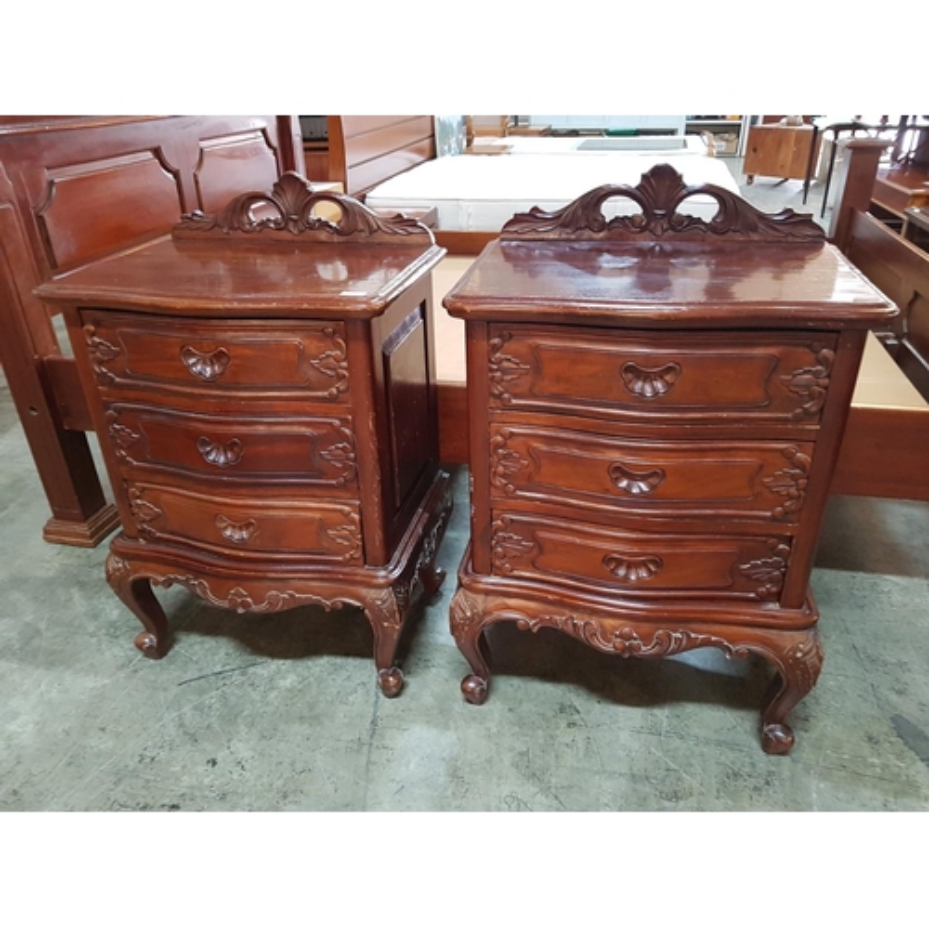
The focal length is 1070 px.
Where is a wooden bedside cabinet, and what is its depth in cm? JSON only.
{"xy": [656, 428], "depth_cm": 143.4}
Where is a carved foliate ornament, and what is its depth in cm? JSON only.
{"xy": [660, 216], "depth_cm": 160.8}
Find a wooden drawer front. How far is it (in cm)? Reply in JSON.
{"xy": [660, 374], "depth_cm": 140.7}
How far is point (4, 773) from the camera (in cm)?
164.3
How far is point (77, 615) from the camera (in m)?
2.001
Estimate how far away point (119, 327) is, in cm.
154.9
